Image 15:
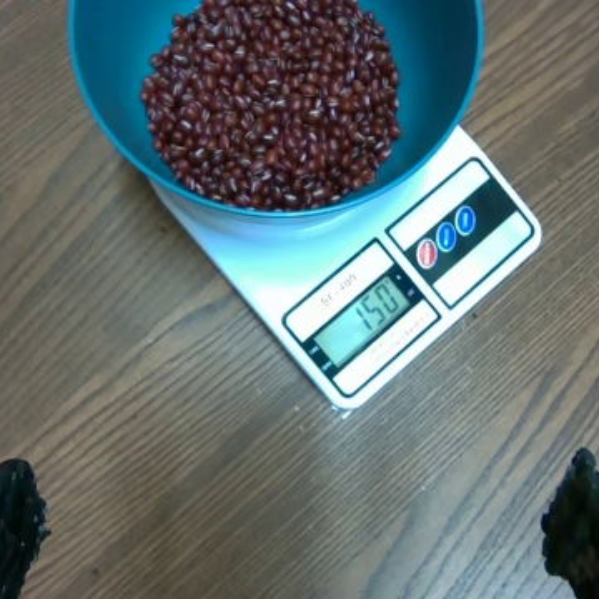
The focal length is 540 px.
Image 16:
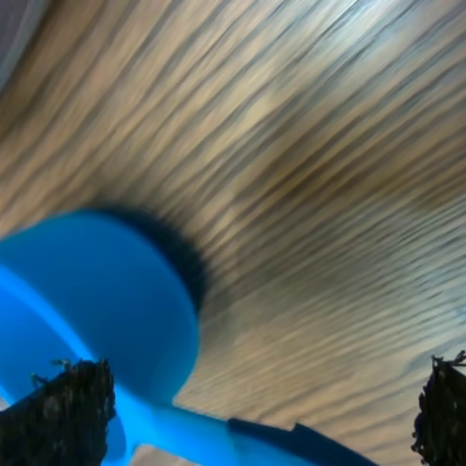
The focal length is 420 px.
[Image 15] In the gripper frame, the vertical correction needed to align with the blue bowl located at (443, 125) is 0.039 m up.
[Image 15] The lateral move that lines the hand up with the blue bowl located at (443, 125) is 0.057 m right.
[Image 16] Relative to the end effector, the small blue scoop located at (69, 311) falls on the left.
